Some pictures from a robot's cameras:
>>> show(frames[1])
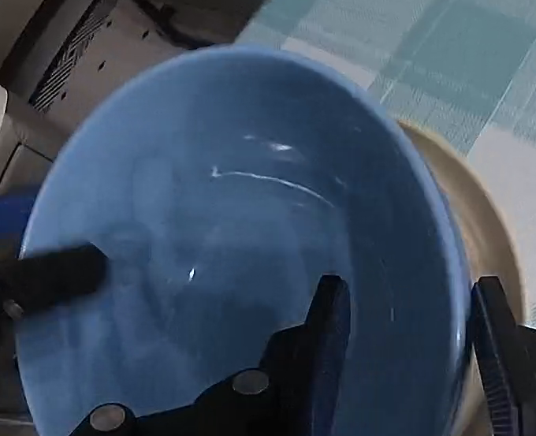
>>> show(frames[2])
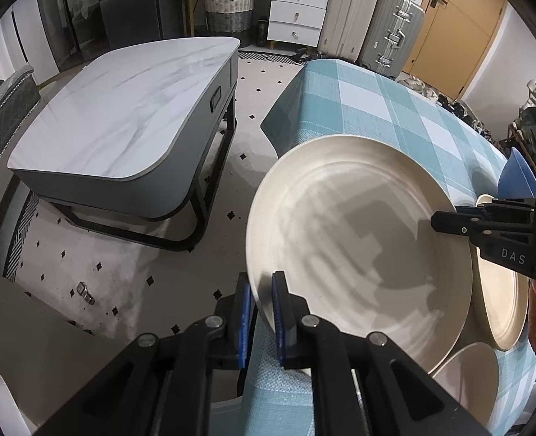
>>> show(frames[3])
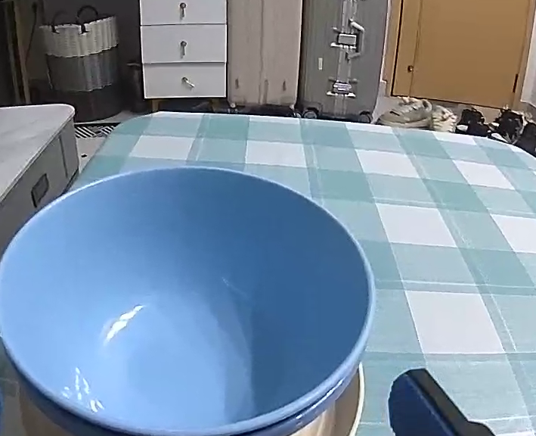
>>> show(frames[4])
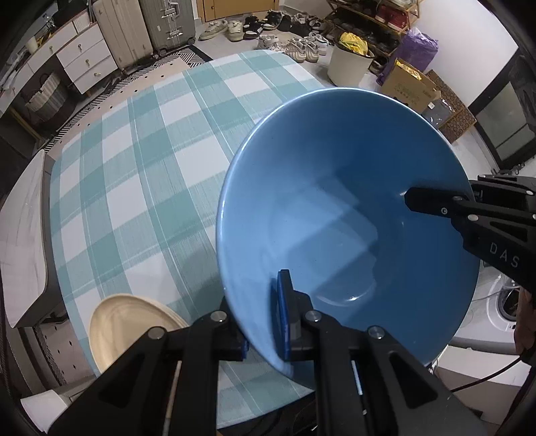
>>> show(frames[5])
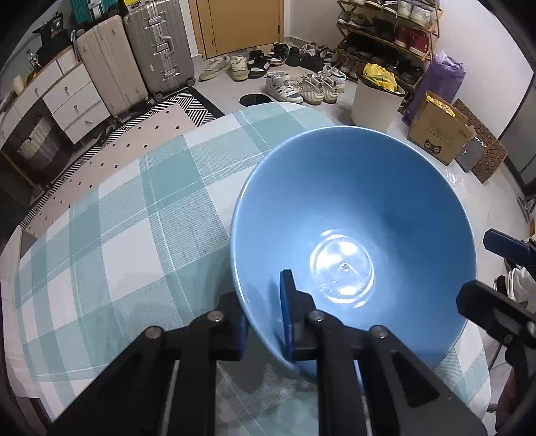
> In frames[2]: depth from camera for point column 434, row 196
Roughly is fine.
16 centimeters
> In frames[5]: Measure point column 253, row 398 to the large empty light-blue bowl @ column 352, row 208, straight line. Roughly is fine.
19 centimeters
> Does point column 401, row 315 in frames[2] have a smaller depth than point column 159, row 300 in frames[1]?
Yes
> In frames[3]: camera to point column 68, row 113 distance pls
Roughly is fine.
95 centimeters
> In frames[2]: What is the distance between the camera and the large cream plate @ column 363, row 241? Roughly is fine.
16 centimeters
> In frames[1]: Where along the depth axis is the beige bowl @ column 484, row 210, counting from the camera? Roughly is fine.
19 centimeters
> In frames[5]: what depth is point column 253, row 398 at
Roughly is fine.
13 centimeters
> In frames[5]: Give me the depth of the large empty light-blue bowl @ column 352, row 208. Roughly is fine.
17 centimeters
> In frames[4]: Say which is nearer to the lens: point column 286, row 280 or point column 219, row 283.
Point column 286, row 280
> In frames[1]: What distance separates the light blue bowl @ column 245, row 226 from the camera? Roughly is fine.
20 centimeters
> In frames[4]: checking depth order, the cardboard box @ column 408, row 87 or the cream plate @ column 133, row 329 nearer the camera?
The cream plate
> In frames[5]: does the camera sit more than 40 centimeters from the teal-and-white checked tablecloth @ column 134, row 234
No
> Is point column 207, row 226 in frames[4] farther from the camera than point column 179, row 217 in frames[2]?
No
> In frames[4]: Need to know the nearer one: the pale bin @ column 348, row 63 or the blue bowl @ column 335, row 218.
The blue bowl
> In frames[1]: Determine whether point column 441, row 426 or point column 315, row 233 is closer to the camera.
Point column 441, row 426
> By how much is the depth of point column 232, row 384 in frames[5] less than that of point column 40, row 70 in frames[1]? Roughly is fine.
123 centimeters
